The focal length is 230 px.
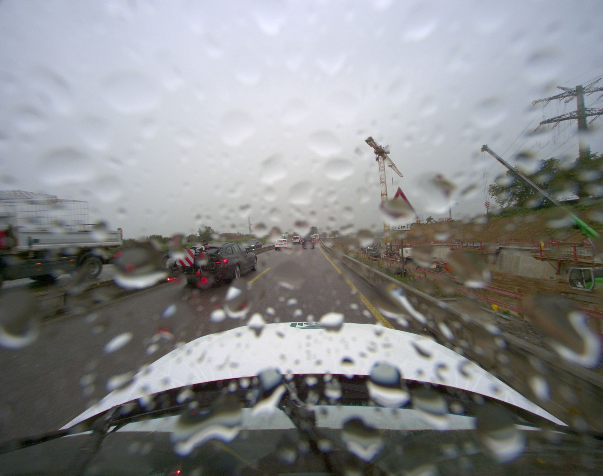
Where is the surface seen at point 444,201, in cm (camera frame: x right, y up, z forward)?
(423, 107, 685)

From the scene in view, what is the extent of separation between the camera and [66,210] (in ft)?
29.9

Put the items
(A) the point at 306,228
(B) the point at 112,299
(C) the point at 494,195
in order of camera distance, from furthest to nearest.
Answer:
(C) the point at 494,195
(A) the point at 306,228
(B) the point at 112,299

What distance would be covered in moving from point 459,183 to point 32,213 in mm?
14395

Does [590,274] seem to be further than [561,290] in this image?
No

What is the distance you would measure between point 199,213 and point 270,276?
153 inches

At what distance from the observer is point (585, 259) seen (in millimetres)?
24194

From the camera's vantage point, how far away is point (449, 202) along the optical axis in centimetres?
684

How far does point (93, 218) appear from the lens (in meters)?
9.84

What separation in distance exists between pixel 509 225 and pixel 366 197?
2194 inches

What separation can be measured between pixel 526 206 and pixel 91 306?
7084cm

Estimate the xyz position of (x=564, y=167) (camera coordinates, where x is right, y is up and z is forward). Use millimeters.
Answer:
(56116, 14768, 48992)

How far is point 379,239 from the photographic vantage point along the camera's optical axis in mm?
7471

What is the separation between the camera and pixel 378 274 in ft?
24.1

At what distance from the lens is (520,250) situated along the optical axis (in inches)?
1353

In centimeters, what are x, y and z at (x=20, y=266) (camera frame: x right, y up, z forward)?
(-933, -97, 737)

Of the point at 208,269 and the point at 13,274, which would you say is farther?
the point at 13,274

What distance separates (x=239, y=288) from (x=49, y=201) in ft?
26.2

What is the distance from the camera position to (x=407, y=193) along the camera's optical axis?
679 cm

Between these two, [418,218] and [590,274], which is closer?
[418,218]

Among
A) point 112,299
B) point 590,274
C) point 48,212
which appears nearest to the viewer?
point 112,299

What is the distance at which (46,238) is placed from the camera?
8.35 metres

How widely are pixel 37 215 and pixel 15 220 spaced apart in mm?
833
